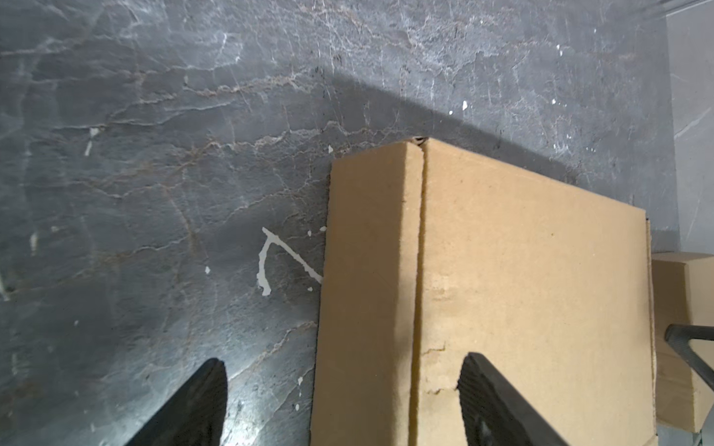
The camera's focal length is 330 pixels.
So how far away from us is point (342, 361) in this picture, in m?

0.131m

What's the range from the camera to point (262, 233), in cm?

13.1cm

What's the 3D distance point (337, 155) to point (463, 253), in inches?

2.7in

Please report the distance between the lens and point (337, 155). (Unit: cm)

15.3cm

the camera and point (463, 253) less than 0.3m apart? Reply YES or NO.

YES

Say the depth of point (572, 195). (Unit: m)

0.184m

